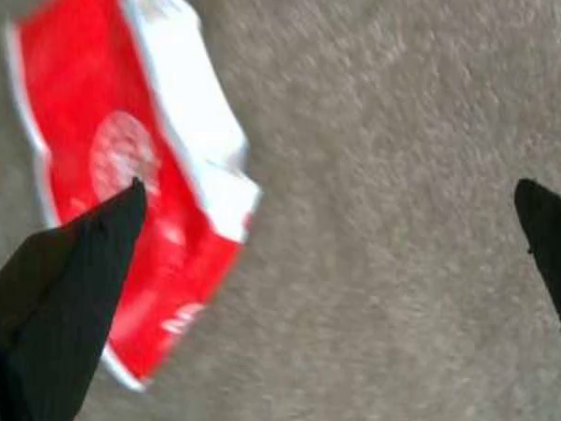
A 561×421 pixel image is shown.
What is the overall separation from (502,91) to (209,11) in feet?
0.551

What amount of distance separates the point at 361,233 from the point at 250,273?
0.205 feet

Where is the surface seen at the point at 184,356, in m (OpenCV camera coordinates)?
(-0.052, 0.060, 0.249)

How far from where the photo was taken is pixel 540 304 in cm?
22.8

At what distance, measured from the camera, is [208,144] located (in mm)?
213

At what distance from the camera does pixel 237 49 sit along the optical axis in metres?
0.259

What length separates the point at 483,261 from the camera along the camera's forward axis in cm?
23.3

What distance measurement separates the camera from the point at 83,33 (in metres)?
0.231

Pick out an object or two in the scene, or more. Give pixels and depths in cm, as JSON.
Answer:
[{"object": "flattened cup", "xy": [160, 246], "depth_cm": 21.7}]

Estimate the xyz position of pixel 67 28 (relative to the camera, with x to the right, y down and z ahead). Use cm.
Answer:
(-10.8, -7.0, 23.2)

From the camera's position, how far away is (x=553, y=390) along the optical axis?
22.4 centimetres

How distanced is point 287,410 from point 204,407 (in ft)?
0.147

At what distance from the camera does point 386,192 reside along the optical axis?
24.2cm

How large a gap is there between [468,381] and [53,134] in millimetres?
233

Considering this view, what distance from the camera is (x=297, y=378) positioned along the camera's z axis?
24.1 cm
